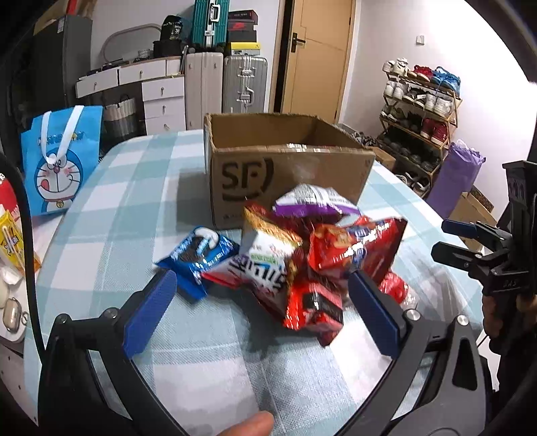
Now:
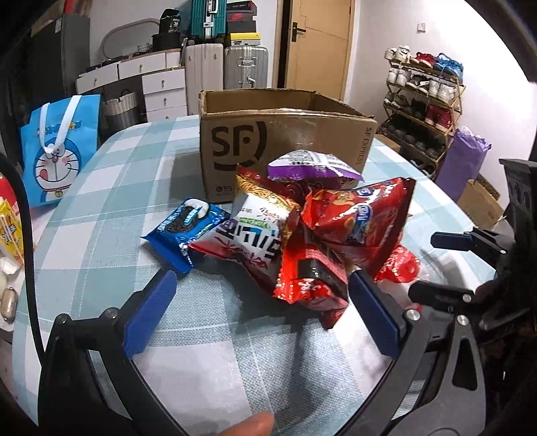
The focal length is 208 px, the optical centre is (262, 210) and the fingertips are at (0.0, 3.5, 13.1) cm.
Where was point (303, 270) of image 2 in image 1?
[307, 302]
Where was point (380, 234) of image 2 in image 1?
[373, 266]
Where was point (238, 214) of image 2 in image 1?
[249, 251]
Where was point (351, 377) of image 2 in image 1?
[345, 386]
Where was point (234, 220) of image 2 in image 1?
[245, 256]
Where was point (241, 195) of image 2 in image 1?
[250, 231]
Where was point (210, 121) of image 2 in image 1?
[221, 157]
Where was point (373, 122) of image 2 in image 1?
[372, 154]
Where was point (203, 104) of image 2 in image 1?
[211, 133]
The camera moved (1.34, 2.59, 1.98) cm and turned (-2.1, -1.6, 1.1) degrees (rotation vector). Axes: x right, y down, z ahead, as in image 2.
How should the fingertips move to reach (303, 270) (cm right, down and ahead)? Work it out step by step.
Match in image 1: (307, 302)
Lens distortion: too large to triangulate
Depth by eye ~ 12.7 cm
Right of the camera ~ 2.7 cm
Down from the camera ~ 3.8 cm
Offset = (right, down, depth) - fingertips = (2.7, 3.8, 12.7) - (0.0, 3.5, 13.1) = (2.7, 0.3, -0.4) cm
Would closing now pinch that exact spot? maybe
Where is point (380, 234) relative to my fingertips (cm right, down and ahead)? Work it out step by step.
Match in image 1: (373, 266)
Lens distortion: too large to triangulate
Depth by eye ~ 13.7 cm
Right of the camera ~ 8.9 cm
Down from the camera ~ 1.8 cm
Offset = (right, down, depth) - fingertips = (8.9, 1.8, 13.7) - (0.0, 3.5, 13.1) = (8.9, -1.7, 0.6) cm
Would closing now pinch that exact spot? no
